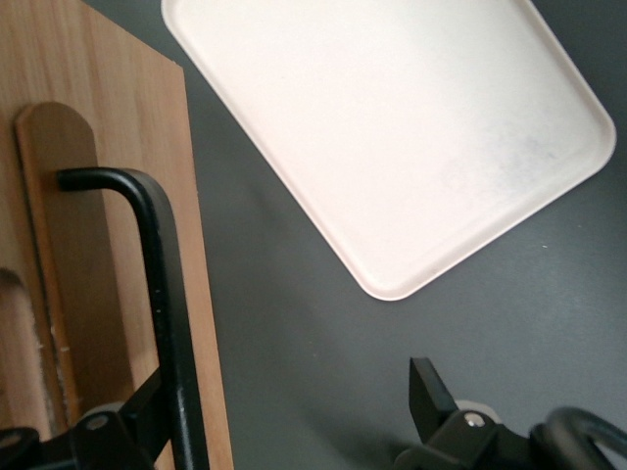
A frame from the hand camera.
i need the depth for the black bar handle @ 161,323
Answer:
116 mm.
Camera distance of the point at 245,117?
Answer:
378 mm.
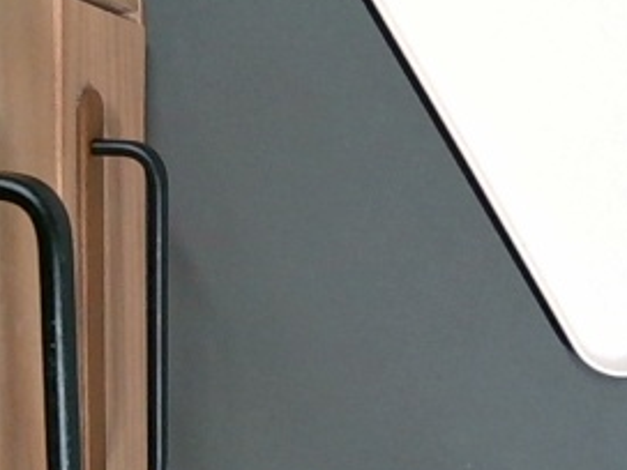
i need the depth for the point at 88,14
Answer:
383 mm.
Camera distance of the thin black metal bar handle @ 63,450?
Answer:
256 mm.
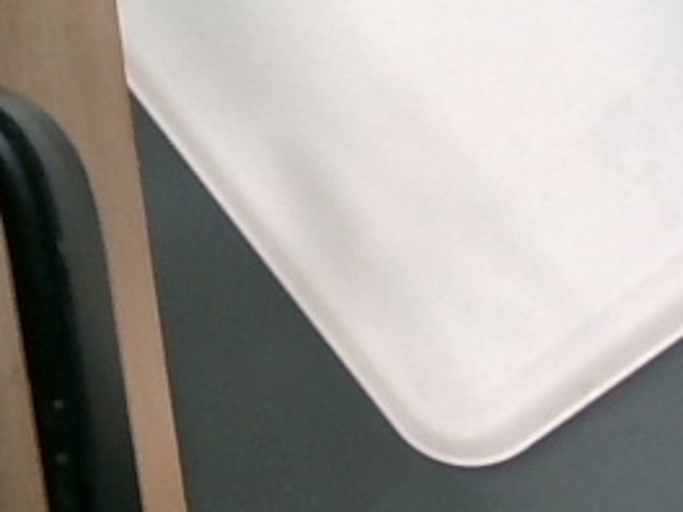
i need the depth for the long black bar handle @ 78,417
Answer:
120 mm.
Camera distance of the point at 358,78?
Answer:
382 mm.
